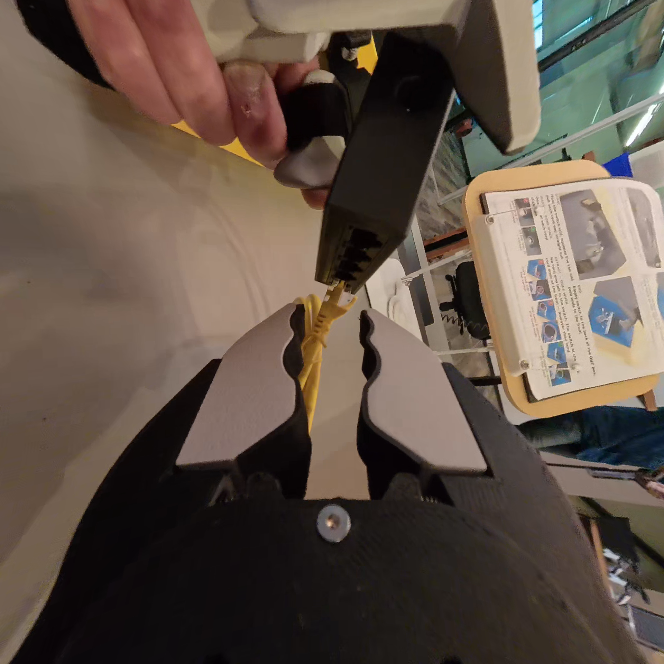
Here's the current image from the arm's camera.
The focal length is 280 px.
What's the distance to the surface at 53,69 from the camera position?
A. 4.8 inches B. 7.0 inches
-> B
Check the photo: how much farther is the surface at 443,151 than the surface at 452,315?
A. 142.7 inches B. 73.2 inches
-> B
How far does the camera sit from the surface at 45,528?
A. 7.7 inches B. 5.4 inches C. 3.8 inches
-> B
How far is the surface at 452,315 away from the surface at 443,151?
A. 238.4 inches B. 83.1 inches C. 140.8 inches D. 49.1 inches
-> C
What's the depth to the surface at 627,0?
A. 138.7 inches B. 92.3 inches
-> A
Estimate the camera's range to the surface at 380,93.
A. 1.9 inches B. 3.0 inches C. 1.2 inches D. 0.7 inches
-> B
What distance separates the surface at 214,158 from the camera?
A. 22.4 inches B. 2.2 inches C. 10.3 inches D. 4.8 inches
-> C
